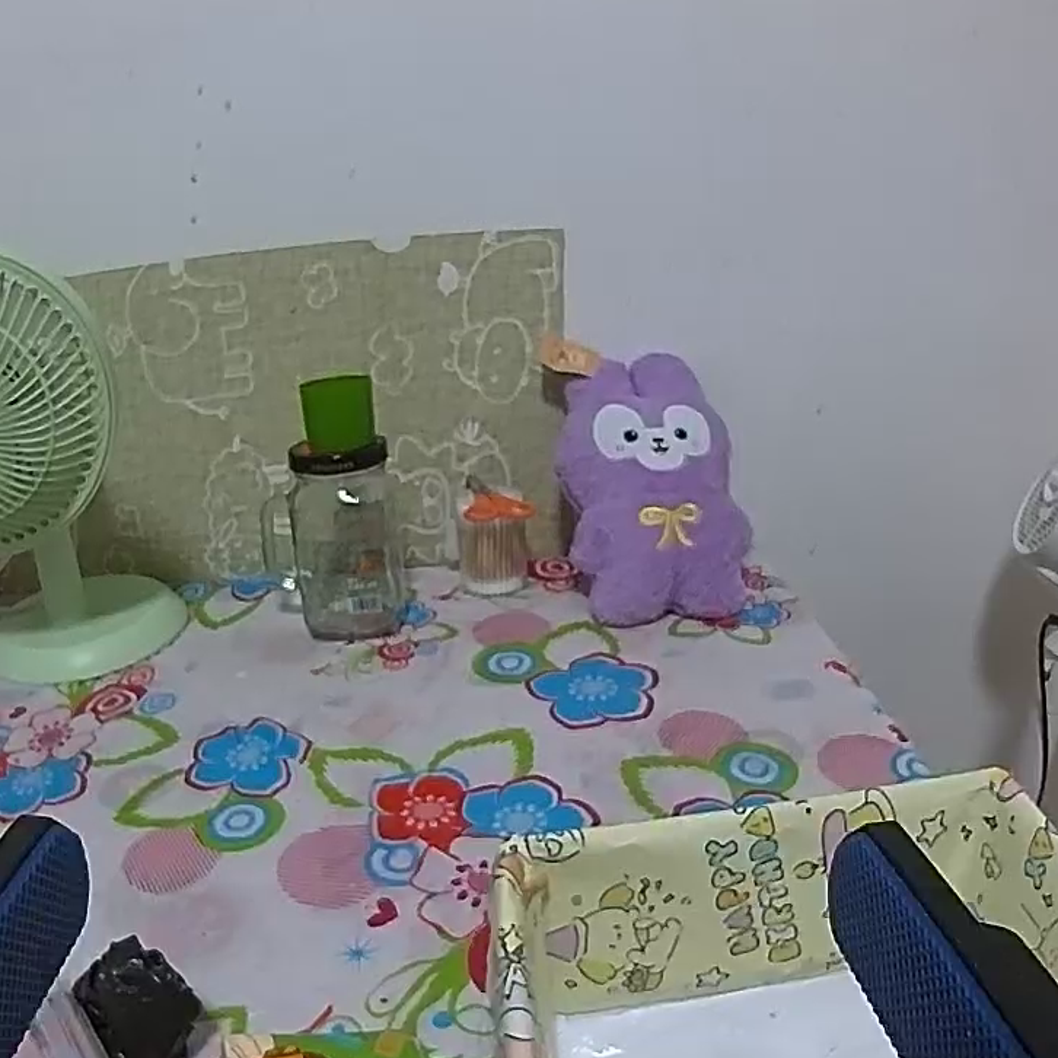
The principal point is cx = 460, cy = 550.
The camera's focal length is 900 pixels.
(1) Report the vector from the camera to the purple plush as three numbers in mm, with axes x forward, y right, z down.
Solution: [658, 141, -91]
